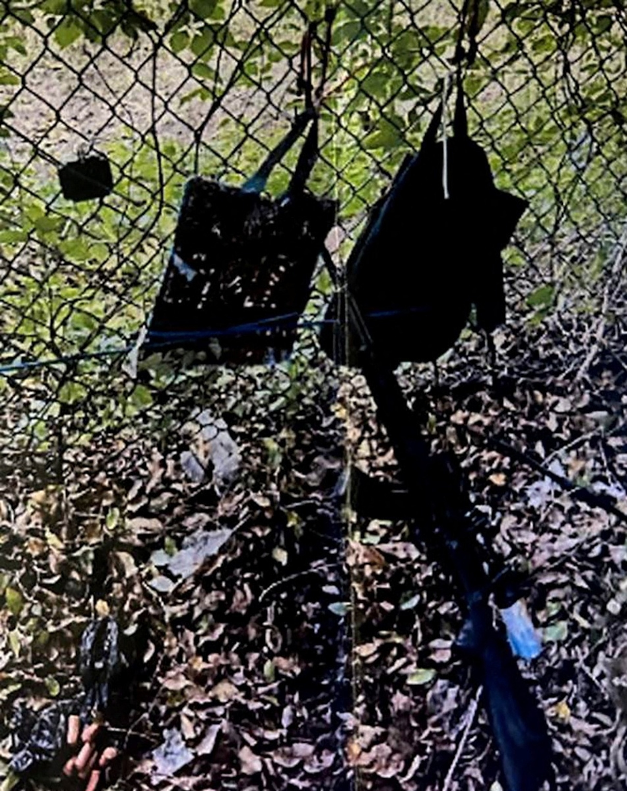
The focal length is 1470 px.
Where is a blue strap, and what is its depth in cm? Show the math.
Pixel: (279, 153)
Edges: (249, 191), (313, 108)
Size in pixels = sqrt((313 - 249)^2 + (191 - 108)^2) = 105 px
Actual size: about 18.0 cm
Distance = focal length * actual size / size in pixels = 1470 * 18.0 / 105 = 252.0 cm
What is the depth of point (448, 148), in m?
2.597
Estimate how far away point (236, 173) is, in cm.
248.5
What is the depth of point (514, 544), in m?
2.623
